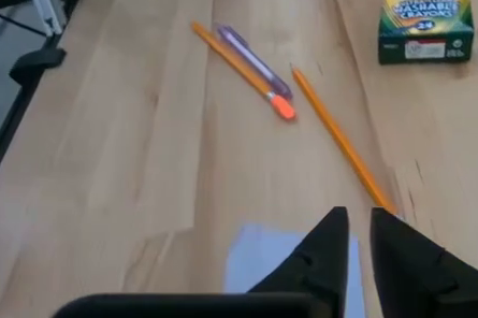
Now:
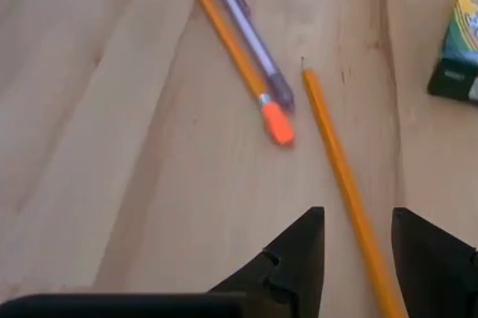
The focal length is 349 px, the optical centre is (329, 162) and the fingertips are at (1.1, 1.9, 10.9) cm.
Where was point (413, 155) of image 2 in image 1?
[376, 104]
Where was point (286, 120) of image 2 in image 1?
[288, 104]
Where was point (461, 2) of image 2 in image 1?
out of view
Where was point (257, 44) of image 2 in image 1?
[257, 62]
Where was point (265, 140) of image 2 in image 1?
[278, 119]
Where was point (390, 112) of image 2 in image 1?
[356, 82]
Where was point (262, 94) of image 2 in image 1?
[268, 92]
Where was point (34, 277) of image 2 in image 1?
[156, 232]
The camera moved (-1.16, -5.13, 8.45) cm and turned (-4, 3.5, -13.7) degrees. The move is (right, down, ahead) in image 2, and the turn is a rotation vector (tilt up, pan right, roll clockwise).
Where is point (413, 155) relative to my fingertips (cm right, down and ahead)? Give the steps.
Match in image 1: (376, 104)
Lens distortion: small
Without the rotation = (376, 104) rotated by (4, -3.5, 13.7) degrees = (370, 90)
Parallax in y = 90 - 155 = -65 px
Pixels from centre = 90 - 162 = -72 px
Depth = (focal length * move down - pixels from centre * move ahead) / parallax = (349 * (-5.13) - (-72) * 8.45) / (-65) = (-1790.37 - (-608.4)) / (-65) = -1181.97 / (-65) = 18.2 cm
Right of the camera = (x - centre x) * depth / focal length = (413 - 329) * 18.2 / 349 = 4.4 cm
Down from the camera = (y - centre y) * depth / focal length = (155 - 162) * 18.2 / 349 = -0.4 cm
From the fingertips = (right, down, depth) - fingertips = (4.4, -0.4, 18.2) - (1.1, 1.9, 10.9) = (3.3, -2.3, 7.3) cm
Between the fingers? no
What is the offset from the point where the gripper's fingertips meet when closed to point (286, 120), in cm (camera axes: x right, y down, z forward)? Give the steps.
Match in image 1: (288, 104)
Lens distortion: small
Without the rotation = (288, 104) rotated by (4, -3.5, 13.7) degrees = (284, 67)
Parallax in y = 67 - 120 = -53 px
Pixels from centre = 67 - 162 = -95 px
Depth = (focal length * move down - pixels from centre * move ahead) / parallax = (349 * (-5.13) - (-95) * 8.45) / (-53) = (-1790.37 - (-802.75)) / (-53) = -987.62 / (-53) = 18.6 cm
Right of the camera = (x - centre x) * depth / focal length = (286 - 329) * 18.6 / 349 = -2.3 cm
Down from the camera = (y - centre y) * depth / focal length = (120 - 162) * 18.6 / 349 = -2.2 cm
From the fingertips = (right, down, depth) - fingertips = (-2.3, -2.2, 18.6) - (1.1, 1.9, 10.9) = (-3.4, -4.1, 7.7) cm
Between the fingers? no
